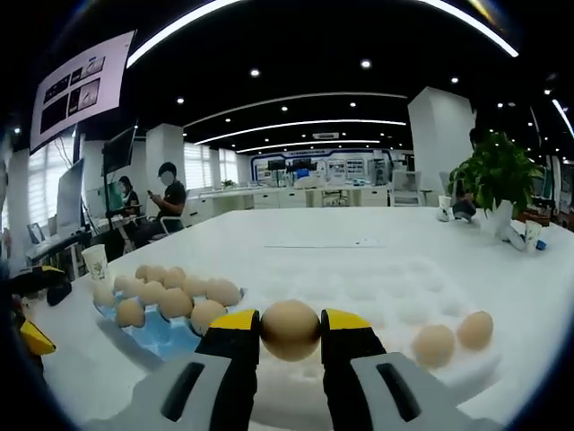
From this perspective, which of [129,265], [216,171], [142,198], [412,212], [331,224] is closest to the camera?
[129,265]

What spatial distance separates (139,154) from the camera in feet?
12.152

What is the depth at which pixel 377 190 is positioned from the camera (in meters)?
2.496

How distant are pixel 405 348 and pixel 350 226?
0.520 metres

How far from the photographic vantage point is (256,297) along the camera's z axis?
8.36 inches

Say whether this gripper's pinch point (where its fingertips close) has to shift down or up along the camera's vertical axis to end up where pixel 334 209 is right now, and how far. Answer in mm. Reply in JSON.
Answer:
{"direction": "up", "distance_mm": 123}

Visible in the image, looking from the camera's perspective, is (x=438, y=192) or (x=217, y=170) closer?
(x=438, y=192)

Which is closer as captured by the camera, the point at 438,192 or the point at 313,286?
the point at 313,286

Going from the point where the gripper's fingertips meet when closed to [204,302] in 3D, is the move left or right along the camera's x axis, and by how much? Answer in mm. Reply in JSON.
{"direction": "left", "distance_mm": 104}

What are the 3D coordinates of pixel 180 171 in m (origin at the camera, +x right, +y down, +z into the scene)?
(-2.715, -1.283, 4.012)

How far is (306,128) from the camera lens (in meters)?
5.132

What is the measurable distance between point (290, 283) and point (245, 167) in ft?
20.264

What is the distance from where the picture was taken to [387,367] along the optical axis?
0.046 m

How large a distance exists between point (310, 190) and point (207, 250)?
241.8cm

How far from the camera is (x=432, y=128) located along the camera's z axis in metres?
2.281

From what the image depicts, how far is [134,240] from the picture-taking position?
1569 millimetres

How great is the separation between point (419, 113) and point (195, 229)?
4.045 meters

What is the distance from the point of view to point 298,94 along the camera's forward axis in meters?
3.359

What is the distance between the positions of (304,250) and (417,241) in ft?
0.997

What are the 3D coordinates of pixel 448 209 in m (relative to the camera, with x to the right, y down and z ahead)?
(0.706, -0.059, 0.623)

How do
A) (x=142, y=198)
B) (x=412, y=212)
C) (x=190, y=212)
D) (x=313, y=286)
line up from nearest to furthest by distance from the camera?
(x=313, y=286) → (x=412, y=212) → (x=142, y=198) → (x=190, y=212)

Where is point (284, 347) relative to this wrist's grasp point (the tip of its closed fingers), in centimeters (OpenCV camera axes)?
(-1.4, 1.3, -4.0)

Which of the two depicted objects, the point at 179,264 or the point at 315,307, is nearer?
the point at 315,307

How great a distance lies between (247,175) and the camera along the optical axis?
5936 millimetres

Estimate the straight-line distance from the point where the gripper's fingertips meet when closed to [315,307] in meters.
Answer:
0.075

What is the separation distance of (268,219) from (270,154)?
17.126ft

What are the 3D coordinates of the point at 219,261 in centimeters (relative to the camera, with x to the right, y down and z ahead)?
(-16.1, 8.8, 40.3)
